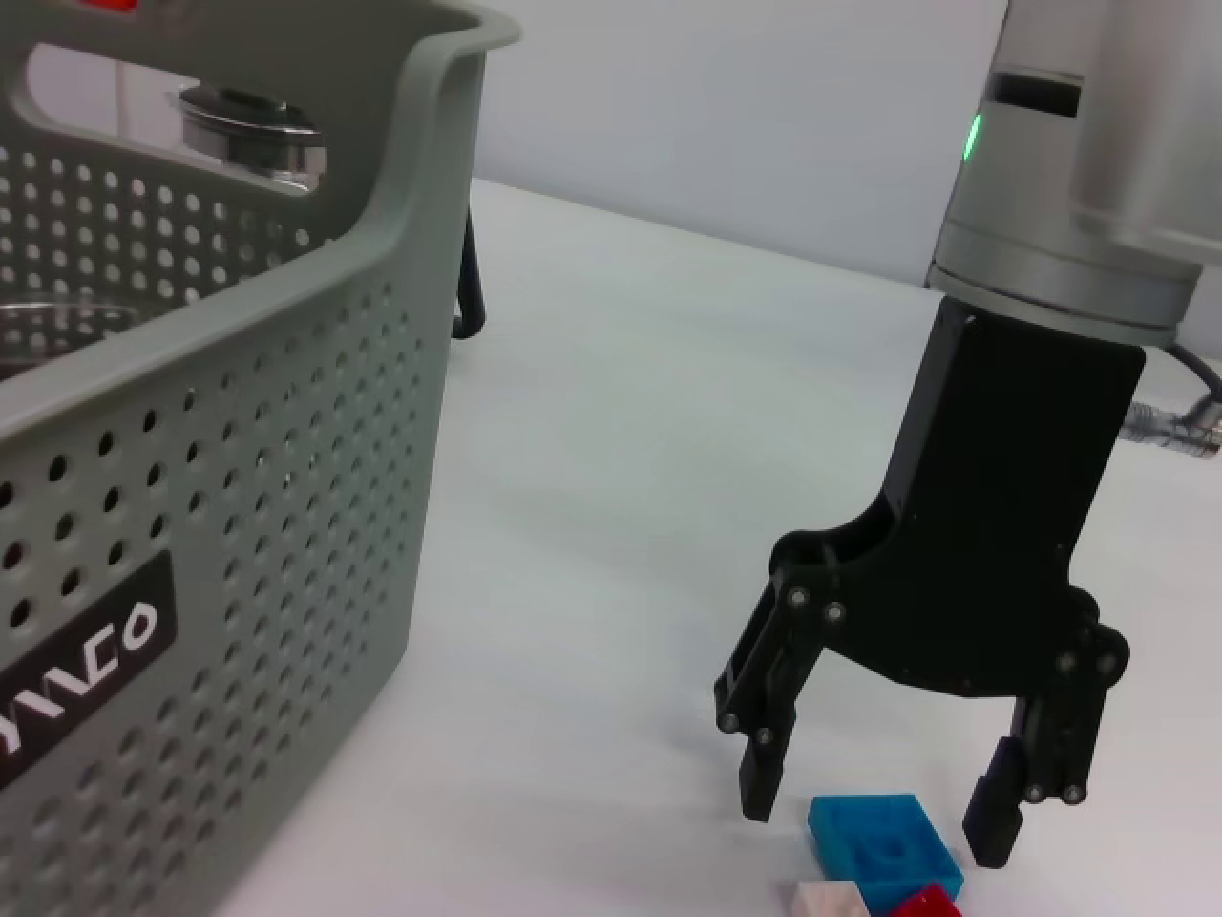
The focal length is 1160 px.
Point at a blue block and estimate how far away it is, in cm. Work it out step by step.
Pixel: (881, 841)
Edge pixels: (821, 863), (936, 835)
Size in the image = √((936 - 821)² + (863 - 835)²) = 118 px
Actual size ≈ 3.3 cm
Distance from the camera = focal length · actual size / size in the image = 1160 · 3.3 / 118 = 32.4 cm
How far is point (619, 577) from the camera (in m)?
0.424
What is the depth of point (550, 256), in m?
0.737
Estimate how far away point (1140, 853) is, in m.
0.338
